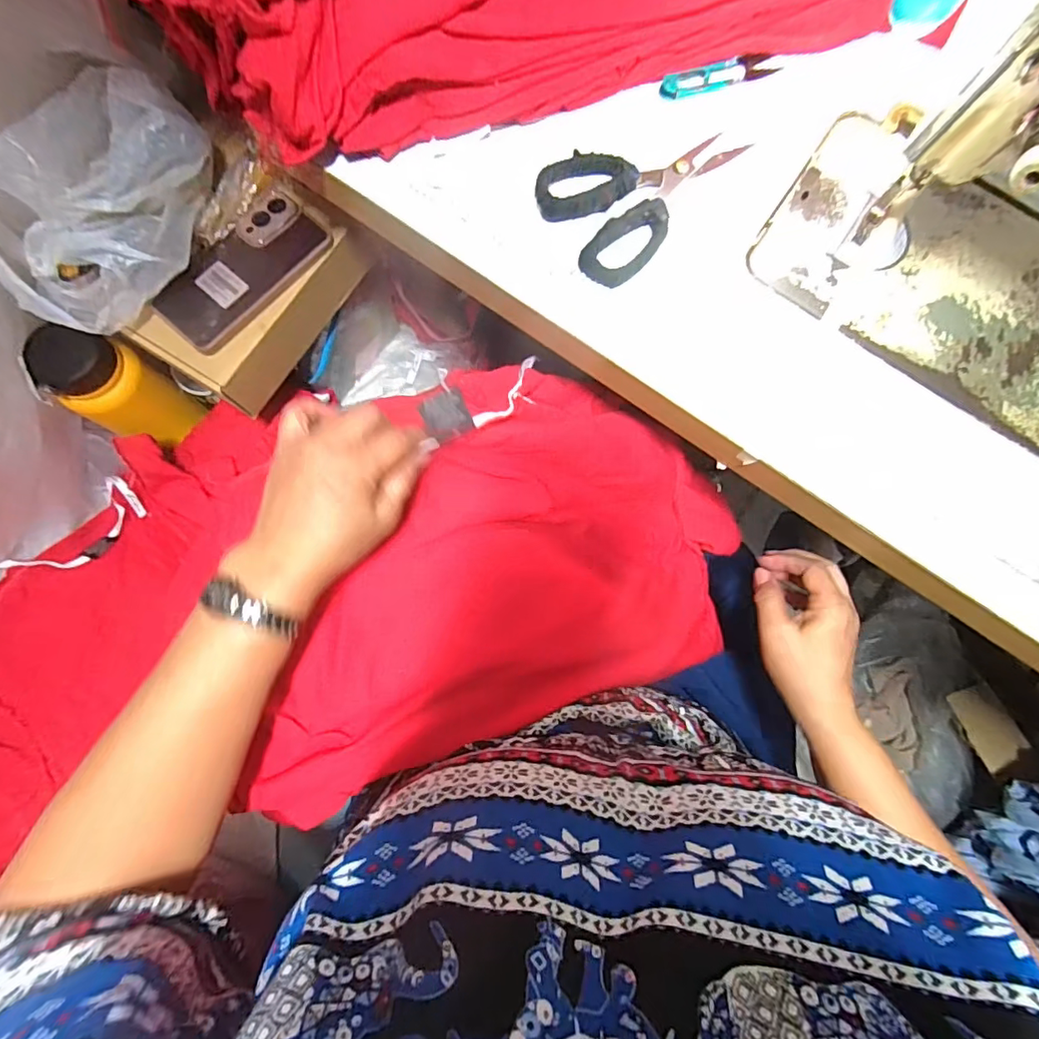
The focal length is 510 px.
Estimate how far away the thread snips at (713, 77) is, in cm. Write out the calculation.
Opposite edges: (658, 94), (778, 64)
Real size across the line of sight ≈ 9.7 cm
Size in pixels = √((778 − 658)² + (94 − 64)²) = 124 px
Depth = focal length × real size ÷ size in pixels = 510 × 9.7 ÷ 124 = 39.9 cm
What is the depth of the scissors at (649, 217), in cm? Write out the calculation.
Opposite edges: (717, 134), (589, 280)
Real size across the line of sight ≈ 14.4 cm
Size in pixels = √((717 − 589)² + (280 − 134)²) = 194 px
Depth = focal length × real size ÷ size in pixels = 510 × 14.4 ÷ 194 = 37.9 cm
